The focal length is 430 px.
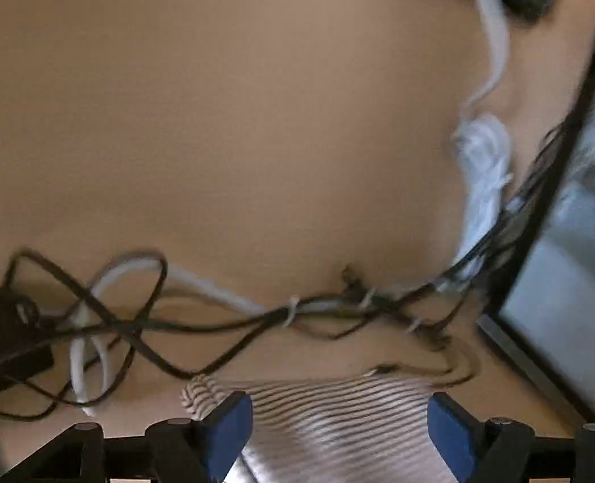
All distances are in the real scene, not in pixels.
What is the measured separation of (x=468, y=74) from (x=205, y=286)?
0.870 ft

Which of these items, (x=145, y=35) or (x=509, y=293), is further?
(x=509, y=293)

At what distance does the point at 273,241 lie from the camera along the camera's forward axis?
325 millimetres

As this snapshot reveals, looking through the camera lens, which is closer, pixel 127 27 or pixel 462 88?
pixel 127 27

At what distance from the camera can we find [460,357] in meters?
0.343

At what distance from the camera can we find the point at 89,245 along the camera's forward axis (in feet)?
0.853

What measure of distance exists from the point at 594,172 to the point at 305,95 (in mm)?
229

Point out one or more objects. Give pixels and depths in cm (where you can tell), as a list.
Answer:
- cloth ran tangled cables (137,315)
- white cord (493,36)
- table (200,138): 26.3 cm
- striped cloth (337,434)

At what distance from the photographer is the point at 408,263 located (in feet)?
1.292

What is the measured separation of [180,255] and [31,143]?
132mm

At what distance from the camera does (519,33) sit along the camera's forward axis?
31.0cm

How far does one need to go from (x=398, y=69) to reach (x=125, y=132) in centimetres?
19.5

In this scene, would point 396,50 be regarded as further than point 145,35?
Yes

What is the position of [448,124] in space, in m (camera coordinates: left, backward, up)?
(-0.124, -0.332, 0.101)

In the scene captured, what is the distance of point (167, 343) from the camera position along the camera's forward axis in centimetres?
29.4

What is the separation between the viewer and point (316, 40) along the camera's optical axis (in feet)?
0.846

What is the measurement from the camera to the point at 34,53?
19.0 cm

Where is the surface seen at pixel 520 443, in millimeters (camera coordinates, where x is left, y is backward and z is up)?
(-48, -75, -43)
